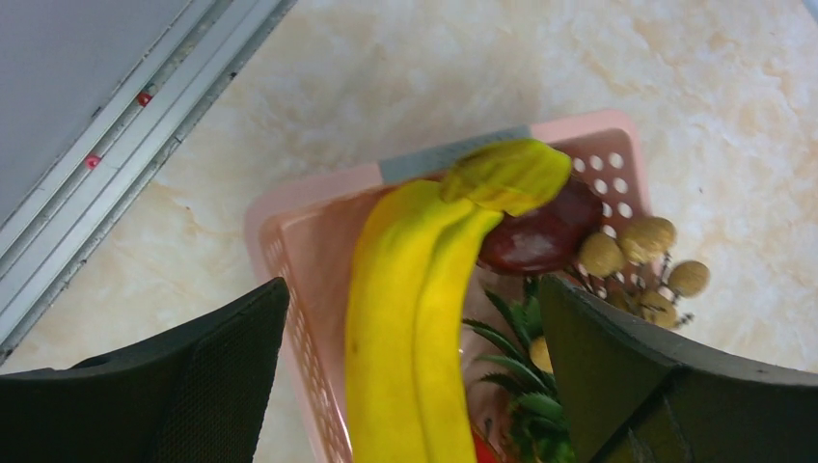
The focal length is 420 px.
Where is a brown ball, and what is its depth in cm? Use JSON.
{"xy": [689, 279], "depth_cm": 22.9}
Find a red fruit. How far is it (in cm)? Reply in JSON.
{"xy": [532, 245], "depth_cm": 23.0}
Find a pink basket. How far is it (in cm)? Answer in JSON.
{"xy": [293, 243], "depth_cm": 26.1}
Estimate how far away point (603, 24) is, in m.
0.312
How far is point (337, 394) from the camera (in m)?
0.268
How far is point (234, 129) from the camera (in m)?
0.252
